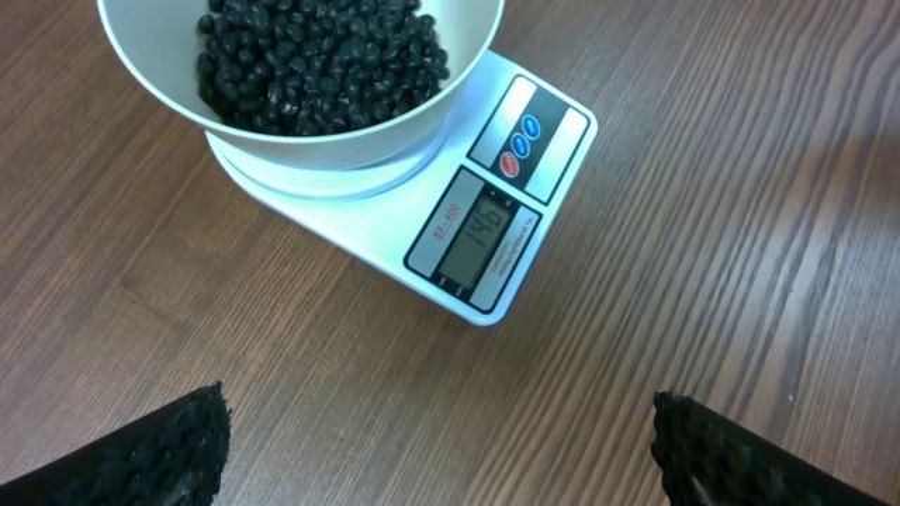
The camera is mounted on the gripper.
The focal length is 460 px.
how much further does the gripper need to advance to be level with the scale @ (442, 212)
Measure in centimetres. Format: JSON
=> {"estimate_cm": 16.7}
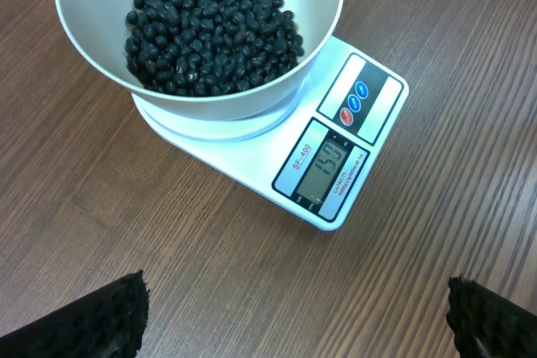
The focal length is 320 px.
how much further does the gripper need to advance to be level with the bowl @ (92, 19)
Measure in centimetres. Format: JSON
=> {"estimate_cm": 14.8}
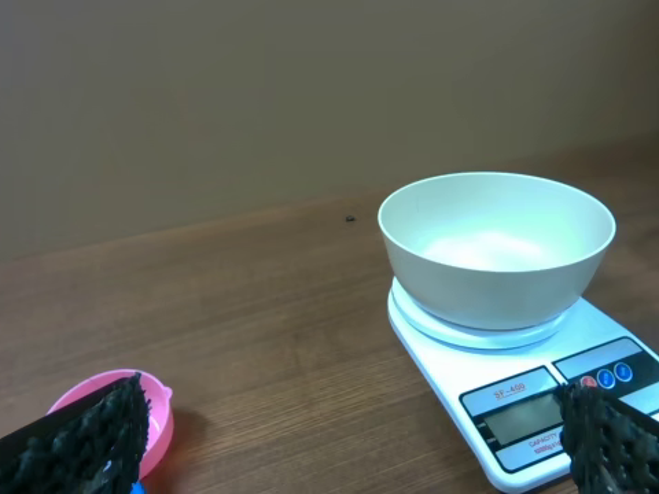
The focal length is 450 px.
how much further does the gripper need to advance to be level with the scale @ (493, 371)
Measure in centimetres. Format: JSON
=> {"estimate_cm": 16.4}
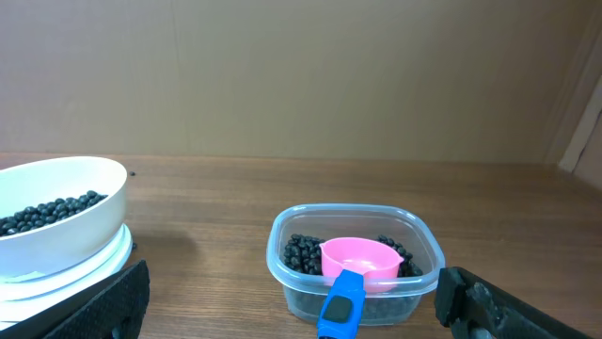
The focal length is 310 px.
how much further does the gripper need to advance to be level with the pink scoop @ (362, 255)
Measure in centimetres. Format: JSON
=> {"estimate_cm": 16.5}
